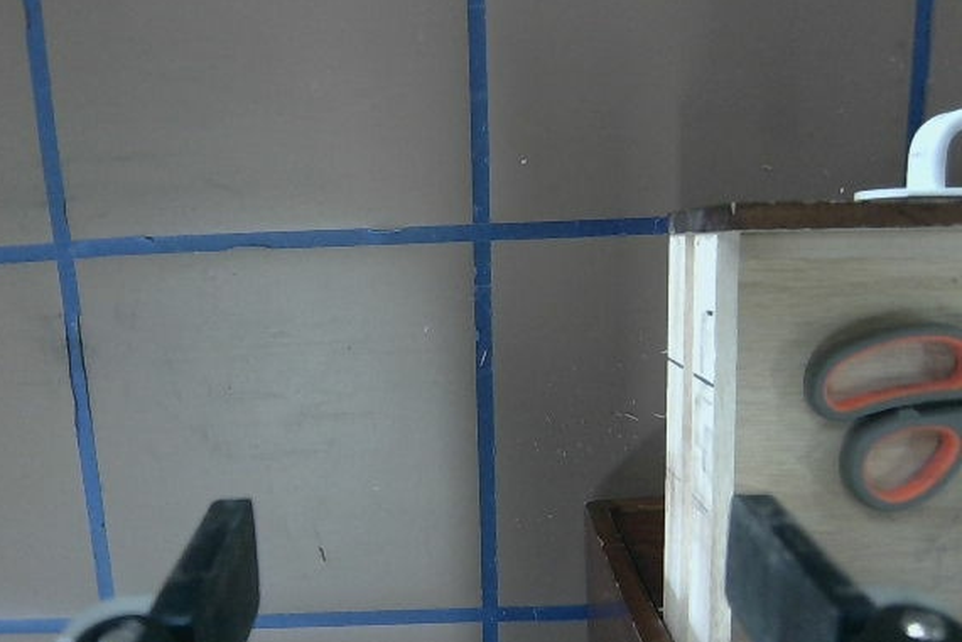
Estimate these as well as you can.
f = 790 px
(1) Work out how far left or right the scissors is from the claw.
Solution: Right 178 millimeters.
(2) how far ahead along the gripper direction is the scissors
Solution: 177 millimeters.
